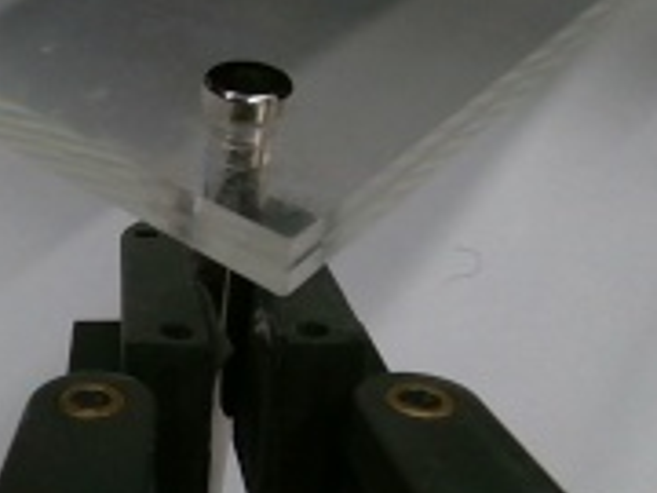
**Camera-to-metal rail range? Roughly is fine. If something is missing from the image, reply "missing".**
missing

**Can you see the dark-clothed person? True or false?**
False.

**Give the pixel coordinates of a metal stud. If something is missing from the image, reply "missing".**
[246, 118]

